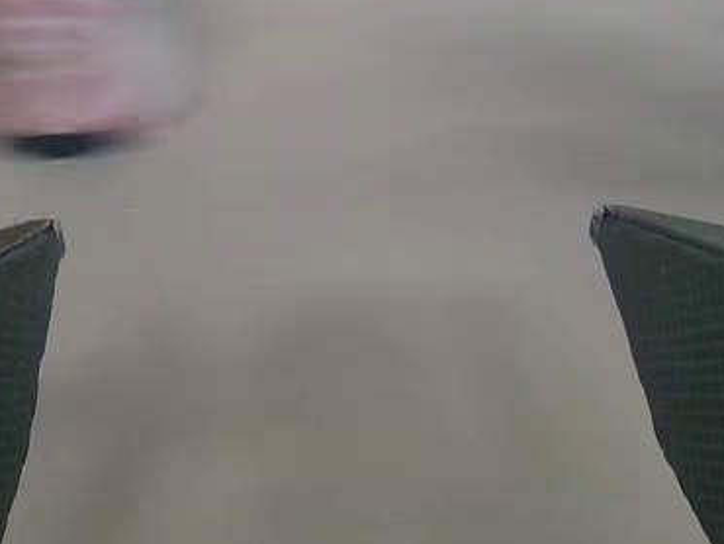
Which sits closer to the camera, point (x=145, y=511) or point (x=4, y=511), in this frame?
=> point (x=4, y=511)
How far is point (x=69, y=149) from point (x=100, y=77)? Use millimeters.
=> 24 mm
What is the distance between the camera and point (x=169, y=122)? Use millimeters.
=> 227 mm
